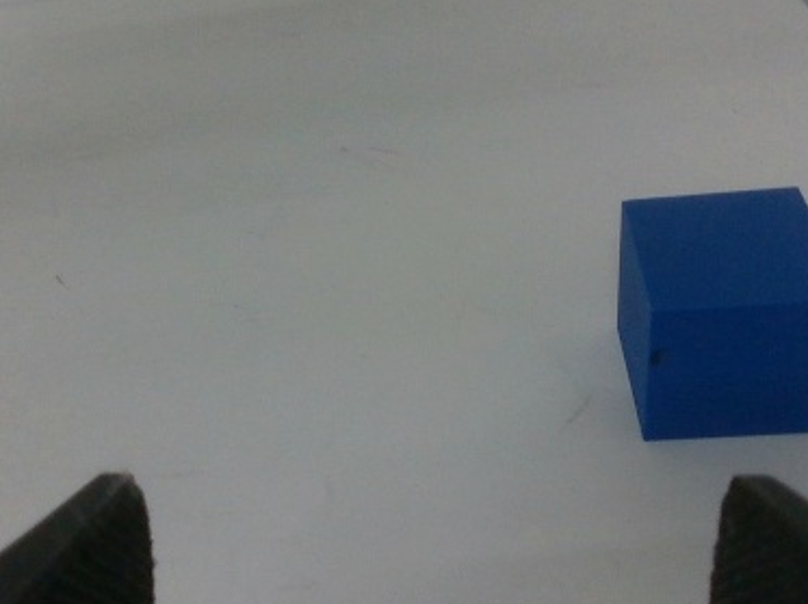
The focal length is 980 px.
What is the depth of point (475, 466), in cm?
28.7
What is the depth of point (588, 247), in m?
0.359
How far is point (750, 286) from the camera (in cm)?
25.8
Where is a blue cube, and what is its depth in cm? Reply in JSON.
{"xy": [735, 312], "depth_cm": 25.5}
